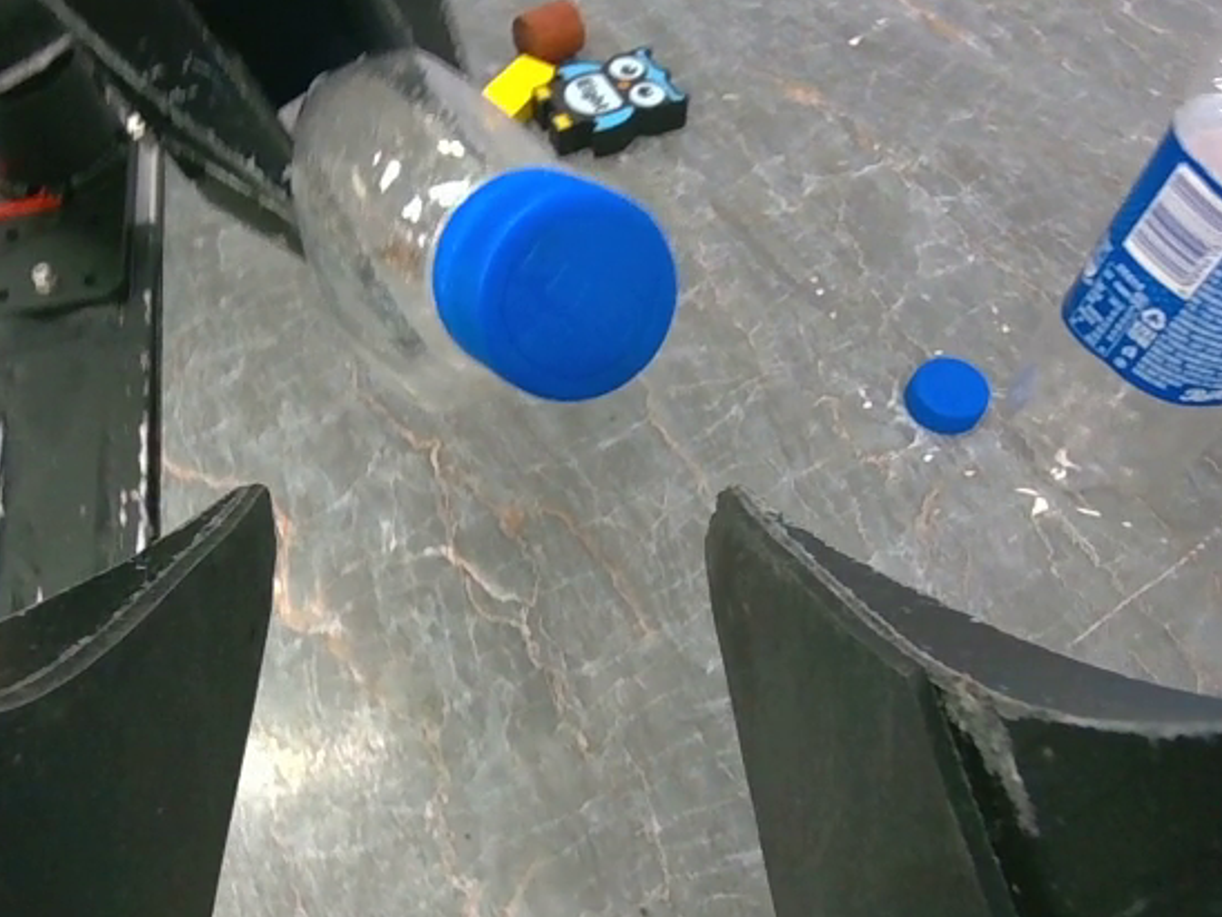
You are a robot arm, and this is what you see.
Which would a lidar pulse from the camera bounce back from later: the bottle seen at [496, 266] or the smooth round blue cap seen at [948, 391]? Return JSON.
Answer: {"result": "the smooth round blue cap"}
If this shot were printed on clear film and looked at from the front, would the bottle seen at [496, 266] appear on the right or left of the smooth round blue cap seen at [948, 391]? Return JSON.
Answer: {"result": "left"}
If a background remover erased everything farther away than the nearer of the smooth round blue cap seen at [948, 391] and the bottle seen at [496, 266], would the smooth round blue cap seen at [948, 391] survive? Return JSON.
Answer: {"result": "no"}
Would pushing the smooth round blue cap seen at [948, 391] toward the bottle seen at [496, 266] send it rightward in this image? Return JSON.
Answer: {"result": "no"}
